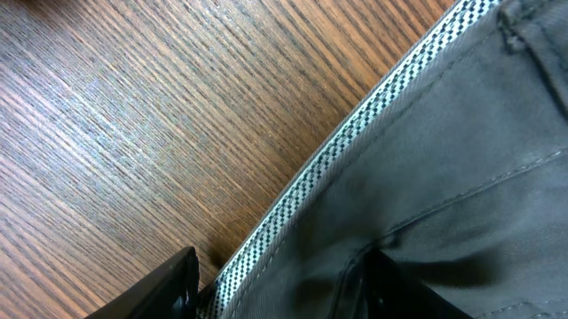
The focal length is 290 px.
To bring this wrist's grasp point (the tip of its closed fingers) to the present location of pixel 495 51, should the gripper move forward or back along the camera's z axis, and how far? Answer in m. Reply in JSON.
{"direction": "back", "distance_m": 0.018}

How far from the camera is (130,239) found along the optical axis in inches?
4.14

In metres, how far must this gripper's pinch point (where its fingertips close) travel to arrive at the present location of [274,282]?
0.007

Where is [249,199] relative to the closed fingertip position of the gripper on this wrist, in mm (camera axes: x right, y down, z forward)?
(-11, -20, 3)

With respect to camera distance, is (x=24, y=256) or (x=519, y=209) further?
(x=24, y=256)

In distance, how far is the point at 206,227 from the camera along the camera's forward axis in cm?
10.2

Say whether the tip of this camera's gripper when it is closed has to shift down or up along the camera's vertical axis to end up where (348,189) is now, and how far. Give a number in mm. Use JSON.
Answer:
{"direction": "up", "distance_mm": 25}

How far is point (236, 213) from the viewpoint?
0.327 feet

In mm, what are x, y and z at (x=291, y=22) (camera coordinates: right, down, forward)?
(2, -40, 83)

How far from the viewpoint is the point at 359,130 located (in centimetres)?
8.3

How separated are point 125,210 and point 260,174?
51 millimetres

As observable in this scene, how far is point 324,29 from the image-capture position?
0.08 m

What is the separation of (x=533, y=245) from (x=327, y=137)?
0.07m

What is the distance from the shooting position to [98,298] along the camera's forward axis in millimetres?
113

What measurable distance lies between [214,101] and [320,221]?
0.167ft

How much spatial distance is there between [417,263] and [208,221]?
0.237 feet

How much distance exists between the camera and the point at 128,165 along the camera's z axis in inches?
3.84

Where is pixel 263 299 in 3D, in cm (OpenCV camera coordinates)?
(-0.7, 4.7, 9.6)

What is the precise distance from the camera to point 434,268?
9.5 centimetres

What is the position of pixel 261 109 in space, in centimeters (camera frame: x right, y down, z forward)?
(-0.7, -1.6, 9.0)

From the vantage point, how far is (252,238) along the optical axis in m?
0.09

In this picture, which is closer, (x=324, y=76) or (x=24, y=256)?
(x=324, y=76)

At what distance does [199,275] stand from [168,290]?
33 mm

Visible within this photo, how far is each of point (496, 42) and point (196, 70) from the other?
0.279 feet
